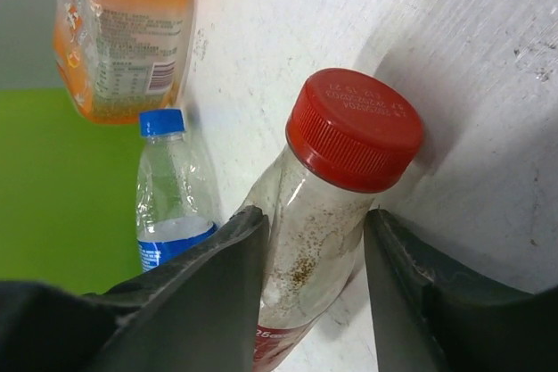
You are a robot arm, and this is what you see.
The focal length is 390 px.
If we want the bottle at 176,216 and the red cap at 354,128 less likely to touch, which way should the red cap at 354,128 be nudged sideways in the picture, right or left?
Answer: right
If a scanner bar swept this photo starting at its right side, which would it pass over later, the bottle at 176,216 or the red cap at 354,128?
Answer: the bottle
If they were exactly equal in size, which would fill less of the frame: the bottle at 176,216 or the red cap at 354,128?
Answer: the bottle
